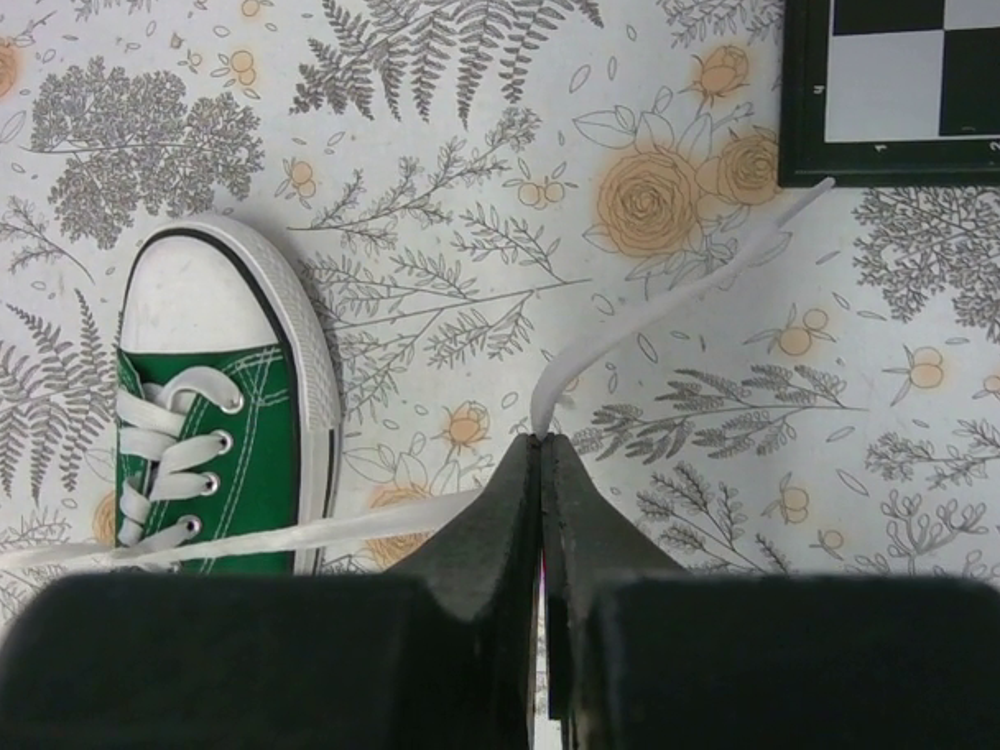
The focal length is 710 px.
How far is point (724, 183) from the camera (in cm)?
27.3
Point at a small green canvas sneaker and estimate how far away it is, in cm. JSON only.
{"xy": [227, 384], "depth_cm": 27.8}
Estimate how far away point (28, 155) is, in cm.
34.9
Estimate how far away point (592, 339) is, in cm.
28.5
